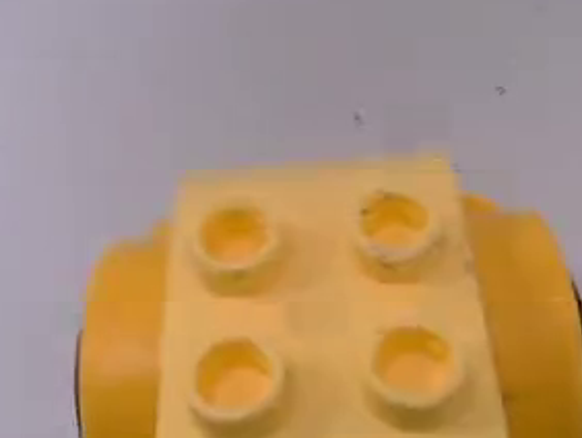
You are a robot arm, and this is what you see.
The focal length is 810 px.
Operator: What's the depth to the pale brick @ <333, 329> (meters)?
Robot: 0.08 meters.
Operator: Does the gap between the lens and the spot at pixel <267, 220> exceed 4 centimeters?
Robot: Yes.
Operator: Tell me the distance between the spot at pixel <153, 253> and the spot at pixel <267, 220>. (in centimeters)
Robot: 2 centimeters.
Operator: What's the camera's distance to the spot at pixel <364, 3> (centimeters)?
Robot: 17 centimeters.
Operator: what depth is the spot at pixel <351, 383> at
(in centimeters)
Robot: 8 centimeters.
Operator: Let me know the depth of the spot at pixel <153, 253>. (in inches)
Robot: 4 inches.
